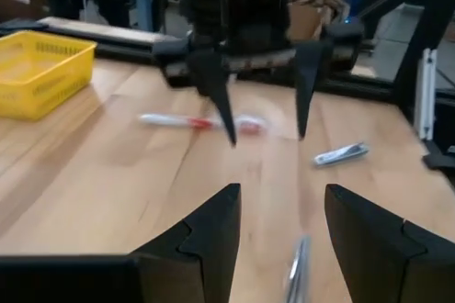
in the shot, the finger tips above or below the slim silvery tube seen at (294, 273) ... above
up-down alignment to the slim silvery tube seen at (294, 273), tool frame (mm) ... 127 down
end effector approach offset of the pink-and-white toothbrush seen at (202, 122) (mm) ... 290
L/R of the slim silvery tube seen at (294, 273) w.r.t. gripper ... right
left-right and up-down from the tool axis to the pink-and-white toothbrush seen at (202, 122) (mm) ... 85 to the left and 49 down
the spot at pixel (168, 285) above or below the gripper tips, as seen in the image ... below
